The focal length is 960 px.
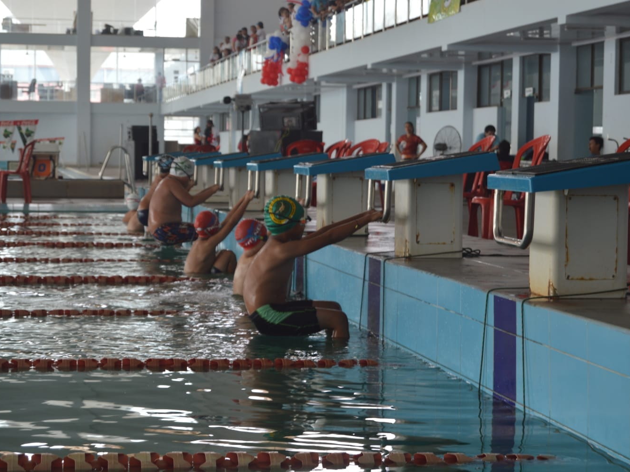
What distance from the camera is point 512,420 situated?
3.92m

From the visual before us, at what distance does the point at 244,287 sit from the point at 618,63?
10.1 m

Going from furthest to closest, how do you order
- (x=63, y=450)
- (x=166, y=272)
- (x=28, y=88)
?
1. (x=28, y=88)
2. (x=166, y=272)
3. (x=63, y=450)

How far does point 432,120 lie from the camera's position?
21078 mm

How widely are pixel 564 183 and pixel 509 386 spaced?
91cm

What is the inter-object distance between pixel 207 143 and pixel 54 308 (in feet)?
57.1

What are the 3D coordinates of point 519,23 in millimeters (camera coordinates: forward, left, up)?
(12806, -2723, 2834)

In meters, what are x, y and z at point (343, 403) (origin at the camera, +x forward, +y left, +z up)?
(4.22, -0.13, -0.74)

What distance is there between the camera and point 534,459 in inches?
135

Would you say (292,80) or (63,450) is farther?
(292,80)

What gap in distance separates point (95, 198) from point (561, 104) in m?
10.6

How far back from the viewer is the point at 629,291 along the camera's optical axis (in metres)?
4.29

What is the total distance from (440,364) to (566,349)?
127 centimetres

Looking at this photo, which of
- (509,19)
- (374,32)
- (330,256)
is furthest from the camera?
(374,32)

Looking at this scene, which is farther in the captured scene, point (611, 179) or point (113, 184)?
point (113, 184)

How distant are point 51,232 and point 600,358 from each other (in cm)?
1034

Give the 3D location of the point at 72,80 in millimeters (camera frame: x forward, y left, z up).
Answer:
(43188, 10963, 7007)

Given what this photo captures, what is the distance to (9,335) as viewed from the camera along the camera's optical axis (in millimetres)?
5710

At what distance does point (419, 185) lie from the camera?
568cm

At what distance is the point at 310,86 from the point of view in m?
26.2

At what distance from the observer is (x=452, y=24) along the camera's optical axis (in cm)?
1493

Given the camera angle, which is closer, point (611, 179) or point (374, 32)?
point (611, 179)

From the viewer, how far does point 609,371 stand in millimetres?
3348
